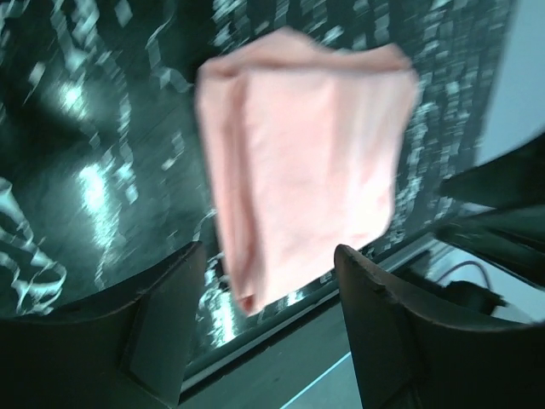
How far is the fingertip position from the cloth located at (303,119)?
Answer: 15.3cm.
